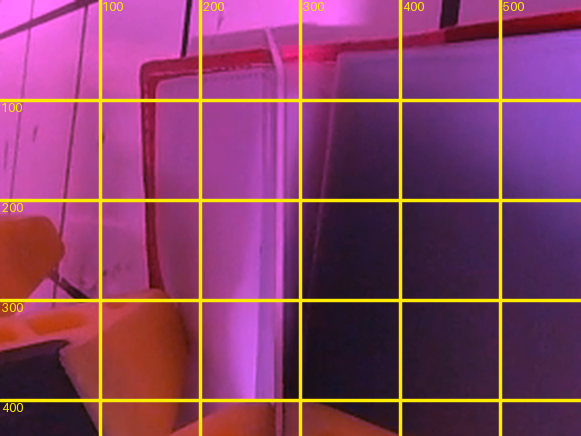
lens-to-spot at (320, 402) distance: 0.119 meters
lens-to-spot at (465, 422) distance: 0.093 meters
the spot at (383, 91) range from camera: 0.105 meters
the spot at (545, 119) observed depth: 0.082 meters
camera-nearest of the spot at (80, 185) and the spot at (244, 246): the spot at (244, 246)
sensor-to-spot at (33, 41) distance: 0.360 meters
